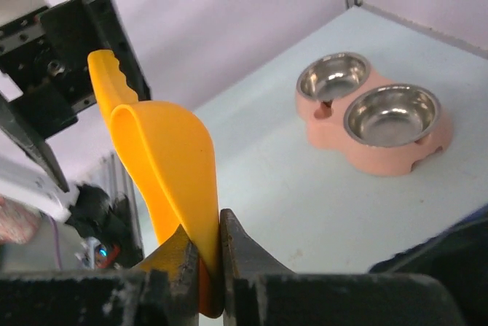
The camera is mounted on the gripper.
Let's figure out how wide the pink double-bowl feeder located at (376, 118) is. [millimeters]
155 mm
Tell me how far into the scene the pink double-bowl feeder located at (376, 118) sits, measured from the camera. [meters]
0.533 m
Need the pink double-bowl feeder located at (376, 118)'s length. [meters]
0.279 m
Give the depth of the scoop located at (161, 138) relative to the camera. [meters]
0.128 m
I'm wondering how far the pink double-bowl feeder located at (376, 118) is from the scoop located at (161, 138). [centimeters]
51.1 cm
